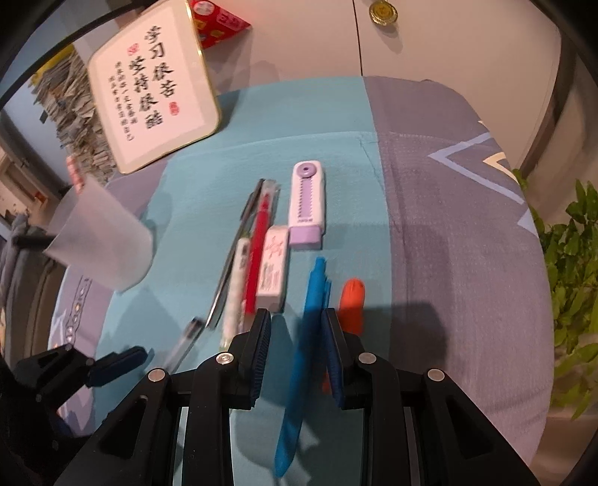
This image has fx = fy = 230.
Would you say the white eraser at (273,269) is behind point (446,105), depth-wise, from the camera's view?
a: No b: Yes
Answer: a
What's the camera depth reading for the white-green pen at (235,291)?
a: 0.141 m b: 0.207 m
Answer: a
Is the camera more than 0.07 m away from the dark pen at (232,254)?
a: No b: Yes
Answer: b
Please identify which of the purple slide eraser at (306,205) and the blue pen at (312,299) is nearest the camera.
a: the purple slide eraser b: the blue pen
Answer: b
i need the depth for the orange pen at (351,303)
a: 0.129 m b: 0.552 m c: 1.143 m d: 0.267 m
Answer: a
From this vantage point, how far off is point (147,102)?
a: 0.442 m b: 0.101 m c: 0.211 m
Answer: c
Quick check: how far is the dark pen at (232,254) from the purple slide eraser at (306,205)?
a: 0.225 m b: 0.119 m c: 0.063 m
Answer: c
